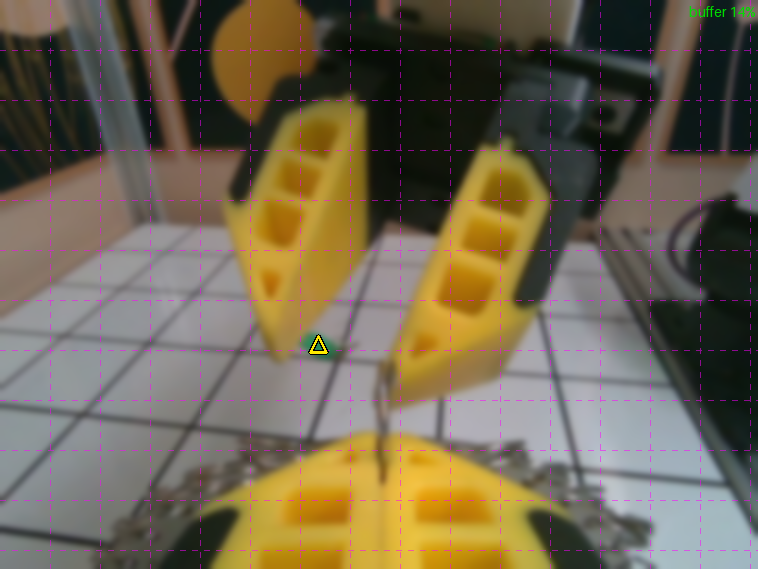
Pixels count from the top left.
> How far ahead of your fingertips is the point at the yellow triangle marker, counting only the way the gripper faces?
~323 mm
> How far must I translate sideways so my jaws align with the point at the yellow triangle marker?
left by 62 mm
